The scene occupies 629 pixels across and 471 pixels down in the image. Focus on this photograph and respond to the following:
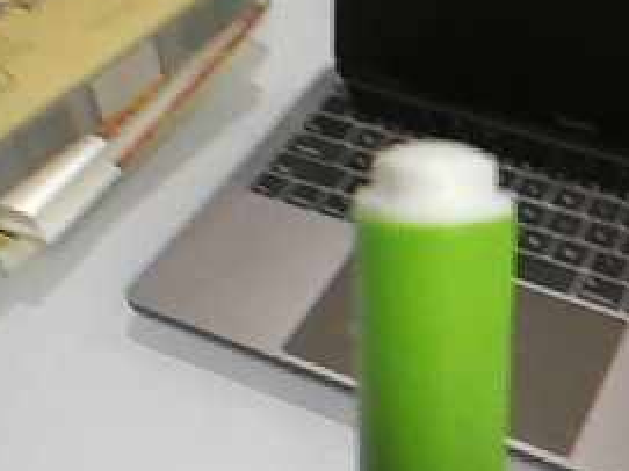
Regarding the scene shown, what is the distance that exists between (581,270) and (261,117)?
0.21 meters

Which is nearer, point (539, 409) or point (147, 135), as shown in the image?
point (539, 409)

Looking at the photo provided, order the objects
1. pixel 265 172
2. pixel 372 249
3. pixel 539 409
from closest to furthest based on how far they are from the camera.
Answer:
pixel 372 249
pixel 539 409
pixel 265 172

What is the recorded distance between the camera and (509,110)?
62.6 cm

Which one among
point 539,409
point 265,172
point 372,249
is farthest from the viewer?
point 265,172

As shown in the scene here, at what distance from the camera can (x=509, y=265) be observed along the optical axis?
0.10 meters

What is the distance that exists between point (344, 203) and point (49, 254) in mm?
148

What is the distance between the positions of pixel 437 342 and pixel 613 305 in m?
0.44

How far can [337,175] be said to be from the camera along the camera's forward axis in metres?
0.60

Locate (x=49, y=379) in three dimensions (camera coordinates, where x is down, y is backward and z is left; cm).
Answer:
(6.4, -51.8, 11.7)

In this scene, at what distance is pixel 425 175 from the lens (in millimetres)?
98

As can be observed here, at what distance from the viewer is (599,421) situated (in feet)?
1.55

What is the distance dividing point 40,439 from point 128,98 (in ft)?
0.63

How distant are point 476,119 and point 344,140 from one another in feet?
0.24

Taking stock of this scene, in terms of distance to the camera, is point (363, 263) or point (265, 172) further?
point (265, 172)

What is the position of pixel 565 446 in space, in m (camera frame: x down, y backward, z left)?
(0.087, -0.463, -0.104)

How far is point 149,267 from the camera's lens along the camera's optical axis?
0.55 m

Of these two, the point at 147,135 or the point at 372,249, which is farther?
the point at 147,135

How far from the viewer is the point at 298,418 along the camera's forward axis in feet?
1.62

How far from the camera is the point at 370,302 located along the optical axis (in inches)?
4.02

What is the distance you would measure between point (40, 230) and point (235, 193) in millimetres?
97

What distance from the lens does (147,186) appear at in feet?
2.01

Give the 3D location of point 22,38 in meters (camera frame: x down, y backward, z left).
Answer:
(-0.098, -0.595, 0.145)
